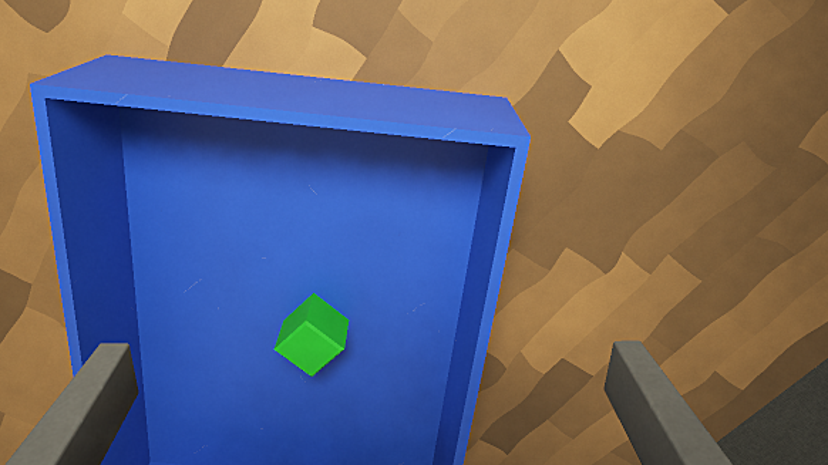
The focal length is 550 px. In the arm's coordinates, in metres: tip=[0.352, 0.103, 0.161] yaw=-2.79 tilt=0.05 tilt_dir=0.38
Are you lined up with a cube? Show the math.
Cube: at (312, 334)
Going straight down, the gripper lands at: (397, 97)
Gap right in the picture ≈ -0.045 m
Gap up in the picture ≈ -0.132 m
Picture right, in the arm's axes = (cos(yaw), sin(yaw)) = (cos(-2.79), sin(-2.79)) = (-0.939, -0.344)
Picture up, in the arm's axes = (-sin(yaw), cos(yaw)) = (0.344, -0.939)
Move = gap right × picture right + gap up × picture up = -0.045 × (-0.939, -0.344) + (-0.132) × (0.344, -0.939) = (-0.003, 0.139) m
Goal = tip + move = (0.352, 0.103) + (-0.003, 0.139) = (0.349, 0.242) m
Distance to move = √((-0.003)² + 0.139²) = 0.139 m
Lined up (within 0.02 m)? 0.139 ≥ 0.02, so no
